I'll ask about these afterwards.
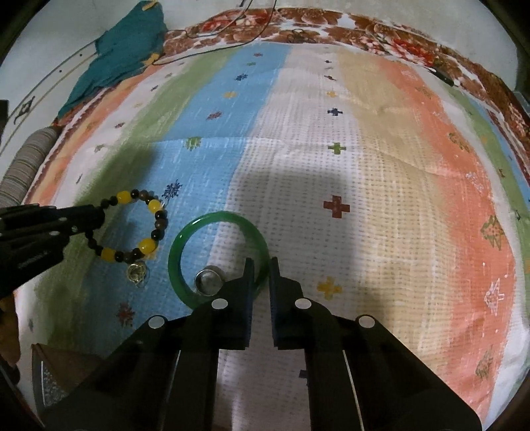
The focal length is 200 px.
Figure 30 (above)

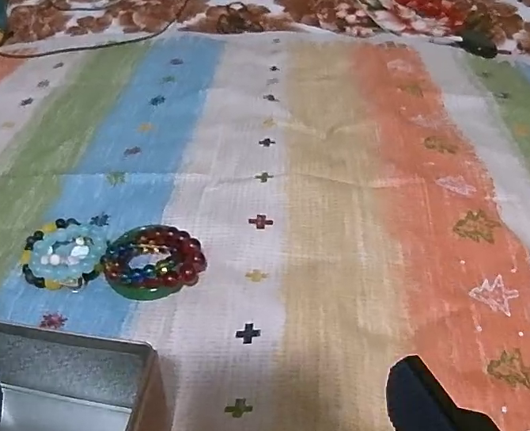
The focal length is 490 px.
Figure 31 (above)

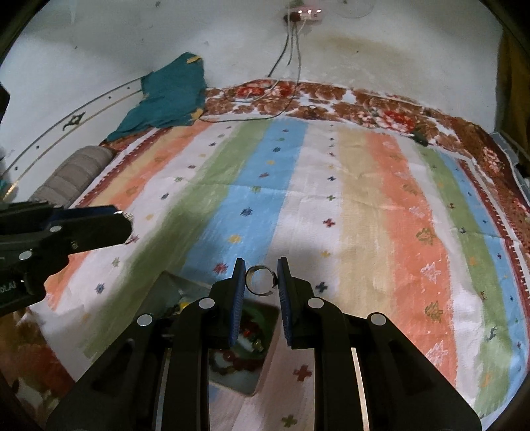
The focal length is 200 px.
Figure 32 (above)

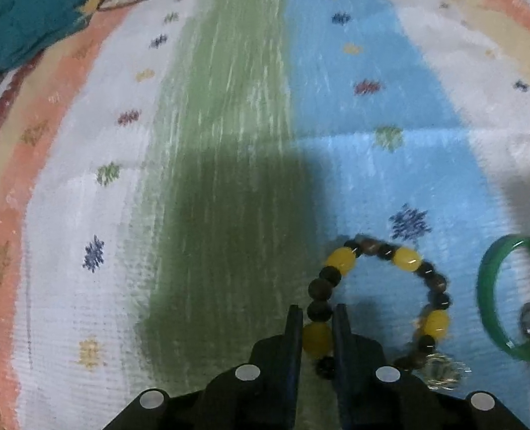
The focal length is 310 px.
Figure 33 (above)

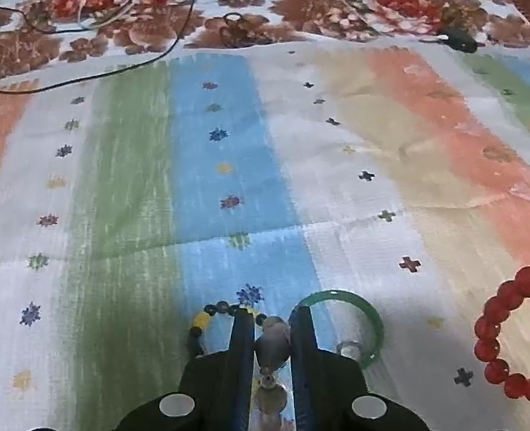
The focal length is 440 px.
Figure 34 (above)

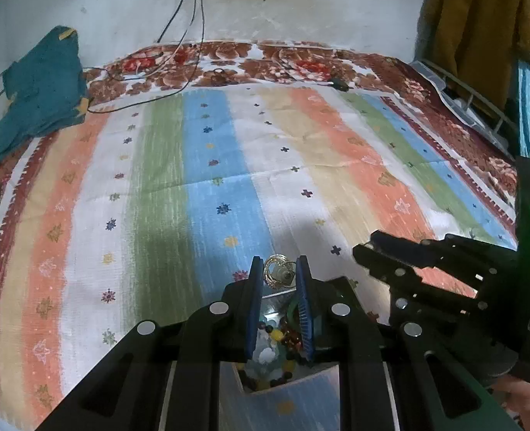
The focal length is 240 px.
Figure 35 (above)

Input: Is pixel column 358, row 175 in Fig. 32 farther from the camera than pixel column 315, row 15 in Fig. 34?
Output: No.
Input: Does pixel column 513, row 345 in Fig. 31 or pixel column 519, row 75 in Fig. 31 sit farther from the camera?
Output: Pixel column 519, row 75 in Fig. 31.
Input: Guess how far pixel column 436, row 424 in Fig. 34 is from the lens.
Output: 27.1 cm.
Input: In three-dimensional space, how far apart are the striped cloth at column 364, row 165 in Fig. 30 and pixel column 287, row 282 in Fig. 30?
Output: 12.2 cm.
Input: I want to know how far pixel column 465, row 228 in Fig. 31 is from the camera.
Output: 40.3 cm.
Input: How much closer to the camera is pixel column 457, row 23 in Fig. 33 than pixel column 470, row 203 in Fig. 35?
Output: 20.2 cm.
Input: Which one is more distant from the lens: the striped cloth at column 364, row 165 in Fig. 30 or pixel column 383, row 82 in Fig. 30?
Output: Pixel column 383, row 82 in Fig. 30.
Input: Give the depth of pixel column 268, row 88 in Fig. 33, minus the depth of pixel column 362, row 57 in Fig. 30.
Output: -9.1 cm.
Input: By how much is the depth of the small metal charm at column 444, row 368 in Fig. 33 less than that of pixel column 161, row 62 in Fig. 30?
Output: 31.0 cm.
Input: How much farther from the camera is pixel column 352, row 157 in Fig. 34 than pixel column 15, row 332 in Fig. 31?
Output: 24.6 cm.
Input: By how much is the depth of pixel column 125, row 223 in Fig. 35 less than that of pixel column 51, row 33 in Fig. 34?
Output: 40.0 cm.
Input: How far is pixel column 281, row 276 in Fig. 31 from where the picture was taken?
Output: 35.9 cm.
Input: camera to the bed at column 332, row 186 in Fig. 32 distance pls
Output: 38.4 cm.
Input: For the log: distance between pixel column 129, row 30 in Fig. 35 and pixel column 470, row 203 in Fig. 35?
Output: 130.0 cm.
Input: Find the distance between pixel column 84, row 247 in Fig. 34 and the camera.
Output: 38.6 cm.
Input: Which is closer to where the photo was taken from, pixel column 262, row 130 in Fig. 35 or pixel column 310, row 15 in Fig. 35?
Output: Pixel column 262, row 130 in Fig. 35.
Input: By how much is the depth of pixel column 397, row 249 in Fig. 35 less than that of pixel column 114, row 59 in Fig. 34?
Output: 50.6 cm.
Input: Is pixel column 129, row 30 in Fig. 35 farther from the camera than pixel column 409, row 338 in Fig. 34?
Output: Yes.
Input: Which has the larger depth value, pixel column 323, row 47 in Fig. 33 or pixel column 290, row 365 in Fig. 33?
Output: Pixel column 323, row 47 in Fig. 33.
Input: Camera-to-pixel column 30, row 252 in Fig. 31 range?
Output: 37.2 cm.
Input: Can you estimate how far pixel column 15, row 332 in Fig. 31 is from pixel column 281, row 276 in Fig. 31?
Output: 19.3 cm.
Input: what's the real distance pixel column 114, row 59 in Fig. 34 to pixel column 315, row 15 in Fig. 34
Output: 38.5 cm.
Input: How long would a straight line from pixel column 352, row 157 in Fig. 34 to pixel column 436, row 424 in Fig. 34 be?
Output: 30.3 cm.
